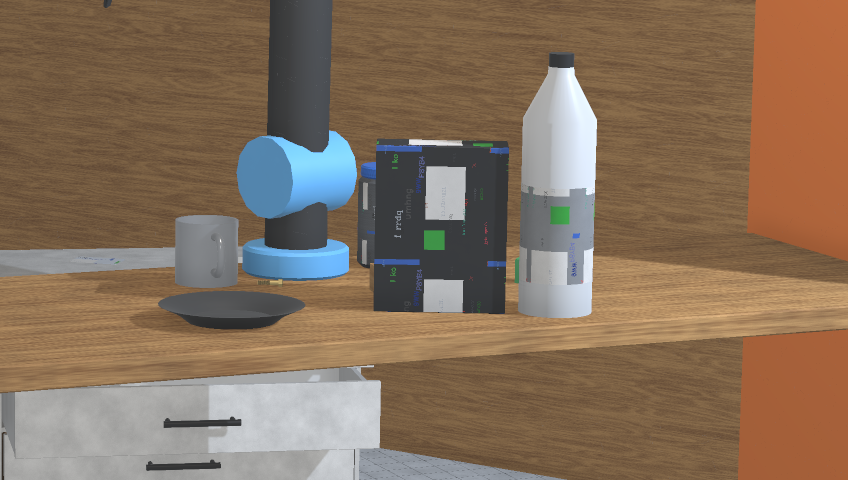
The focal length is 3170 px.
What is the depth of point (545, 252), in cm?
374.7
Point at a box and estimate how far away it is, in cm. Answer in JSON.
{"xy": [441, 226], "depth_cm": 375.8}
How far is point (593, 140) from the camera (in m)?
3.75
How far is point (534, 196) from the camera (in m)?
3.74
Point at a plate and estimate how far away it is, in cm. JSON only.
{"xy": [231, 308], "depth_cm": 374.7}
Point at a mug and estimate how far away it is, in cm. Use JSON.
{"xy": [206, 251], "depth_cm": 390.0}
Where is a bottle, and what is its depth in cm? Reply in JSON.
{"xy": [557, 197], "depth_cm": 373.4}
